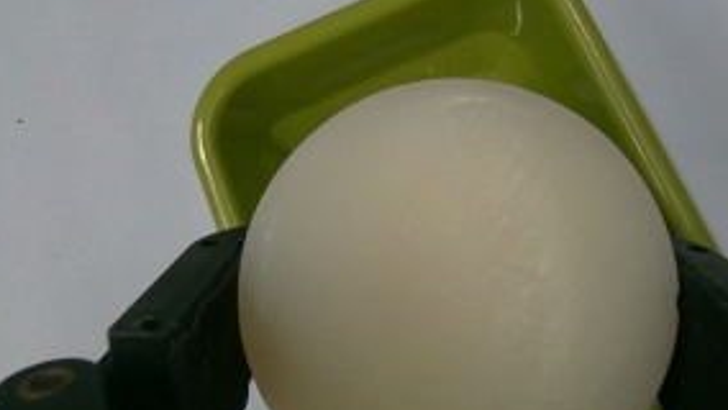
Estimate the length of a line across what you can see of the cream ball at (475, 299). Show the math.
True size ≈ 6.3 cm
Endpoints: (239, 299), (675, 299)
Size in the image = 675 - 239 = 436 px
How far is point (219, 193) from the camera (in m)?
0.121
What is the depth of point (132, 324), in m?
0.067
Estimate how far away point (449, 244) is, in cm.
7.2
